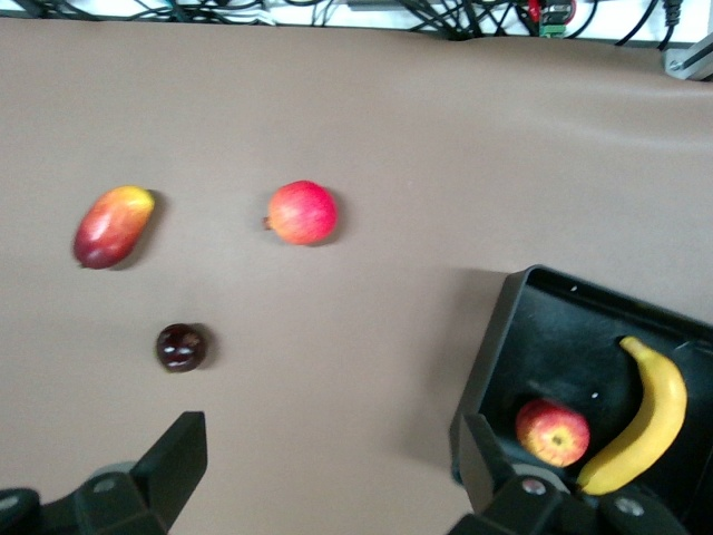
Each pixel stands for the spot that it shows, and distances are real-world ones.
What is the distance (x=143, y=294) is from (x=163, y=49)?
32.4cm

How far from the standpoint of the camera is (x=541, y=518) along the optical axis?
0.303 feet

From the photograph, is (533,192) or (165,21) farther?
(165,21)

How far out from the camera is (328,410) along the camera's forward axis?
0.55 m

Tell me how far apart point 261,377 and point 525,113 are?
47.0cm

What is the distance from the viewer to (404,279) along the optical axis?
54.3 cm

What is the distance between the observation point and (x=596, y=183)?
0.52m

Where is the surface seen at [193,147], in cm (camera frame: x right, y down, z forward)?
(-21.8, -16.3, 56.1)

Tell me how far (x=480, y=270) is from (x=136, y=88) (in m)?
0.51

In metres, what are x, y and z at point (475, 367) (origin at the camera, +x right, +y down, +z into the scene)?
(0.140, 0.116, 0.525)

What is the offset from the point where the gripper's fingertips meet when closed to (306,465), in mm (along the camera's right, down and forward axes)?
(-58, 187, 392)

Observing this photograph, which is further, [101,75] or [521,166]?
[101,75]

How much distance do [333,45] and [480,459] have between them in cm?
54.8

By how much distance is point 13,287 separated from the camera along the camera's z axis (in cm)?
58.2

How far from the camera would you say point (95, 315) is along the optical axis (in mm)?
574

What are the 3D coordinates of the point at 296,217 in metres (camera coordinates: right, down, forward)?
(-0.070, -0.060, 0.480)

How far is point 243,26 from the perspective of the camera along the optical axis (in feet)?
1.82

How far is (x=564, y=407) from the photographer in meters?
0.53

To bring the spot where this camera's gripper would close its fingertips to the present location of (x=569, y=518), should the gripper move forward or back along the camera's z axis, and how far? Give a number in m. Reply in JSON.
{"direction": "back", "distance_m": 0.065}

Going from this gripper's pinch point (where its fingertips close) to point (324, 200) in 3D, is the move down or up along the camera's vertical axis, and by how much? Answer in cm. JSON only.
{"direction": "up", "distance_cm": 14.4}

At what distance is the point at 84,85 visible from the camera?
22.47 inches

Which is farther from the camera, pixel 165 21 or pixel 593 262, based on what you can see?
pixel 165 21

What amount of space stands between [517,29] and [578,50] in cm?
7.9

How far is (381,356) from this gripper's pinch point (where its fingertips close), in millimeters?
387

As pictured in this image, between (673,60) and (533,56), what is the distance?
0.16m
